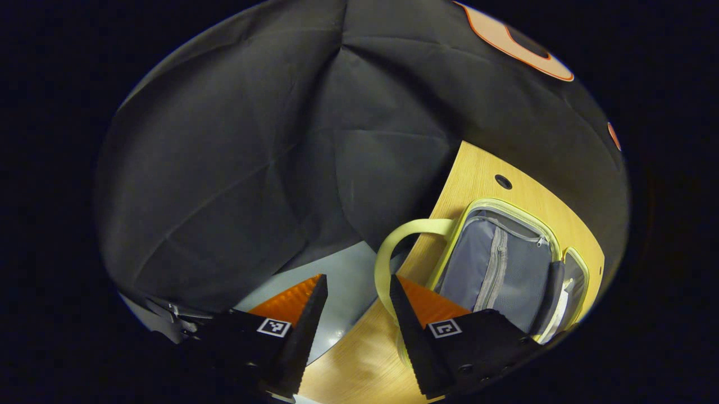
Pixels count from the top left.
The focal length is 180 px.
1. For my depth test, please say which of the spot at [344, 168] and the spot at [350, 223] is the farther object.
the spot at [350, 223]
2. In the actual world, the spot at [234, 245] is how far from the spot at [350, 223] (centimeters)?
54.7cm
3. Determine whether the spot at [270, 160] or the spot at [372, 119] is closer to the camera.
the spot at [270, 160]
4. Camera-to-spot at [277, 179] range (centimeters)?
48.6cm
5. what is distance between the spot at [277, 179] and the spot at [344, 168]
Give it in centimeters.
26.6cm
